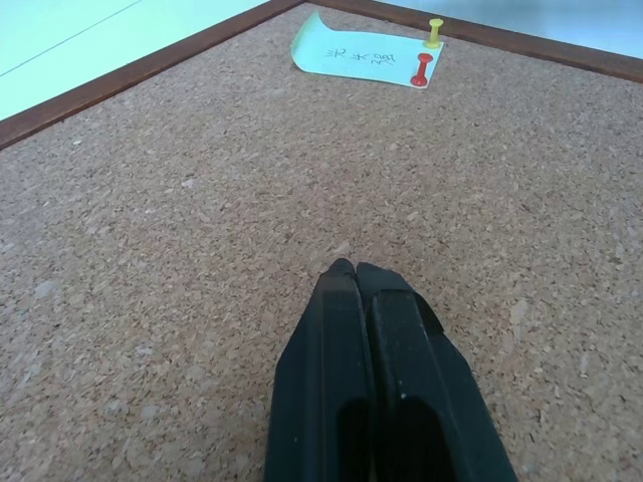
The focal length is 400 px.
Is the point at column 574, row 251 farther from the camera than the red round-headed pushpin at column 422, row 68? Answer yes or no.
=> no
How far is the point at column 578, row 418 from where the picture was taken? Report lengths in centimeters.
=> 8.7
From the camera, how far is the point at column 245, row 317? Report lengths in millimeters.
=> 105
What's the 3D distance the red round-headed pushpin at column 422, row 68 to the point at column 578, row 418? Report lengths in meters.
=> 0.149
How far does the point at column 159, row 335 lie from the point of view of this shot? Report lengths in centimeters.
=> 10.3
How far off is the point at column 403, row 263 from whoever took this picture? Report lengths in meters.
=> 0.115
